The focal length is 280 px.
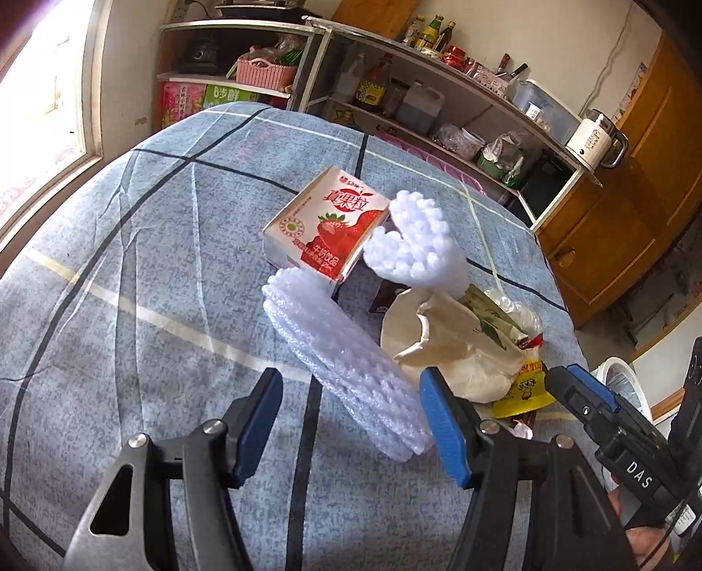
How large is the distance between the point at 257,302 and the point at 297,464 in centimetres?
9.0

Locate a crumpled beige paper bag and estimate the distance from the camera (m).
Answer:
[448, 351], 0.152 m

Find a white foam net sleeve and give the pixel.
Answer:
(349, 365)

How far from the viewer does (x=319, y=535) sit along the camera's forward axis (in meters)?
0.08

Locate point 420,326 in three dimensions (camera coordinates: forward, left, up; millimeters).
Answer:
(153, -40, -23)

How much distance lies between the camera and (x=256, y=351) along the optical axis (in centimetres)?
13.3

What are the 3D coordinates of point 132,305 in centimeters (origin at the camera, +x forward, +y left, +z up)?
(11.7, 12.1, -0.9)

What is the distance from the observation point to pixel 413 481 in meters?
0.11

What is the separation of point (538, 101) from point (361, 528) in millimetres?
1311

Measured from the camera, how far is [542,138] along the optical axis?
2.434 ft

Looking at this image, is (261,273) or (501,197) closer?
(261,273)

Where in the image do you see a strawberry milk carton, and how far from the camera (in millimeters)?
(327,226), 157 millimeters

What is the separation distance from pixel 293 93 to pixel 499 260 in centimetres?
85.4

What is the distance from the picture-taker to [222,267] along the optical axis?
0.15 meters

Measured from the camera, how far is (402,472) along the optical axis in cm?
11.6

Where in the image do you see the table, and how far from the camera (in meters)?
[130,271], 0.127 meters

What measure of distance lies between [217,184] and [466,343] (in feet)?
0.73

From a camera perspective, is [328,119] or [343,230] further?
[328,119]

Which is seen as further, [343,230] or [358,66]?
[358,66]

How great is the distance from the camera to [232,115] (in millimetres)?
303

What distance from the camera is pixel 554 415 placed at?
0.17 m
